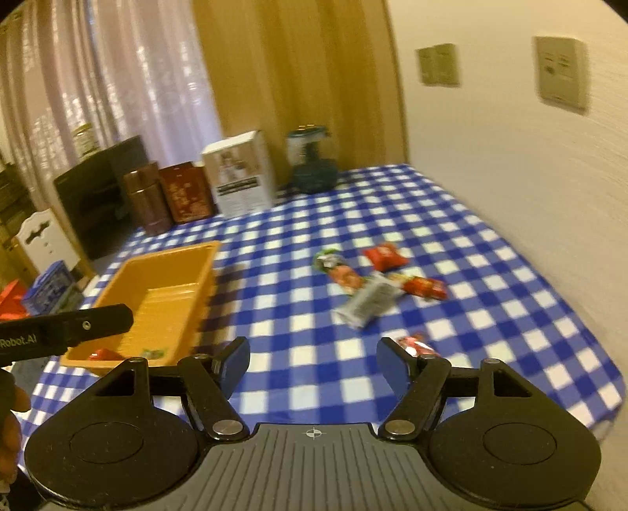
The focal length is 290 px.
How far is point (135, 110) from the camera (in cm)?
131.4
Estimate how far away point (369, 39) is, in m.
0.600
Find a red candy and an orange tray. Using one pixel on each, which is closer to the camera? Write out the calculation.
Red candy: at (384, 256), depth ~ 42.2 cm
Orange tray: at (167, 288), depth ~ 51.8 cm
Comparison: 42.2 < 51.8
Closer to the camera: red candy
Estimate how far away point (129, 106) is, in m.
1.285
